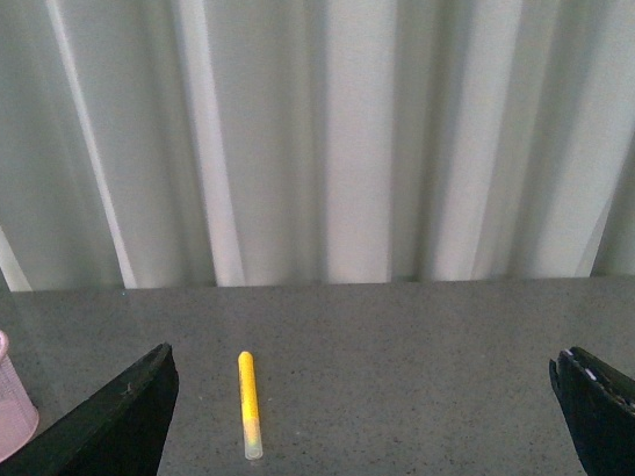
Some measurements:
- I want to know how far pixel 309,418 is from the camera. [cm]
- It's 44.3 cm away.
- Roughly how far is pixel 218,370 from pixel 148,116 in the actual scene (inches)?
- Around 12.7 in, point to point.
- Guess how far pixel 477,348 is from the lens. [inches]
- About 21.1 in.
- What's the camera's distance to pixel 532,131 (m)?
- Around 0.614 m.
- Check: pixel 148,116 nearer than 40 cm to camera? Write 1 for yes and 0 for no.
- 0
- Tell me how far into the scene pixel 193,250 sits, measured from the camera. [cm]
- That's 69.4 cm.
